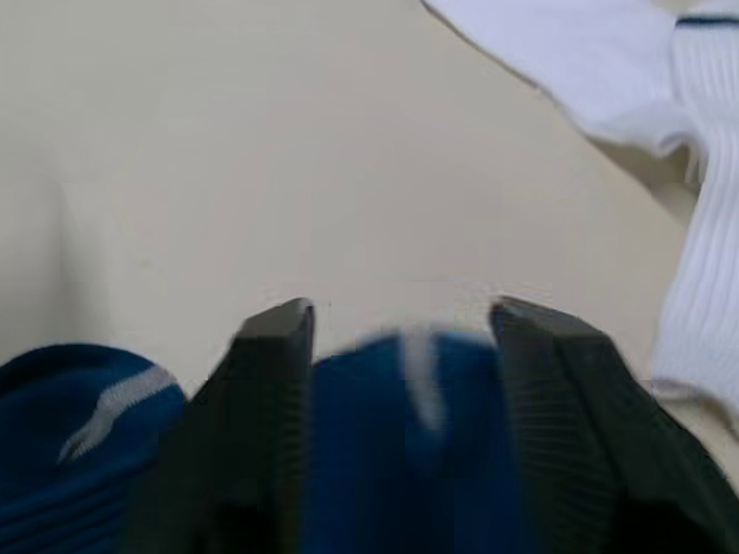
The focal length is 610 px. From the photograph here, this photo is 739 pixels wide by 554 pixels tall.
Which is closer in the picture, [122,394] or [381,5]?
[122,394]

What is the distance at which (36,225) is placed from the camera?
0.727 ft

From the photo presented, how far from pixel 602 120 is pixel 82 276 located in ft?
0.63

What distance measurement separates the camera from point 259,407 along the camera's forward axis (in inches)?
2.63

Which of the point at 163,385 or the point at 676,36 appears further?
the point at 676,36

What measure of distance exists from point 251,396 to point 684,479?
4.6 cm

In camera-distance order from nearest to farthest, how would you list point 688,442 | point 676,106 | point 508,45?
1. point 688,442
2. point 676,106
3. point 508,45

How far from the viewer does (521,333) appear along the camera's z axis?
0.09m

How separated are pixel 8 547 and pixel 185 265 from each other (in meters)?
0.10

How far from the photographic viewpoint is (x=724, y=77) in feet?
0.69

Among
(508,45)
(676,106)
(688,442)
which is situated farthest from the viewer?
(508,45)

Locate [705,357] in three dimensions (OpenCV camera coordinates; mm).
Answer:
(86, 21, 155)

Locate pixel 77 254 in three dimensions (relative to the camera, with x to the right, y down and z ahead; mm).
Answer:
(-104, -8, 210)

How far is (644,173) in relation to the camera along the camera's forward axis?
20.5 centimetres

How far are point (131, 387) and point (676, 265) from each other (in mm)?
164

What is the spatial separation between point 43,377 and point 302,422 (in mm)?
130

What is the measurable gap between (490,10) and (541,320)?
224 millimetres

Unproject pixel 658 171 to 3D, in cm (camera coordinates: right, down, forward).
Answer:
(9.8, -3.6, 20.5)

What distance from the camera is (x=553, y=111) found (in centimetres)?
23.0

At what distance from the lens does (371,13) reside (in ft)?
0.93

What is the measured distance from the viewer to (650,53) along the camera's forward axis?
9.24 inches

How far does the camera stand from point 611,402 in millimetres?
67

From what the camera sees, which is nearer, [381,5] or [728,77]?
[728,77]
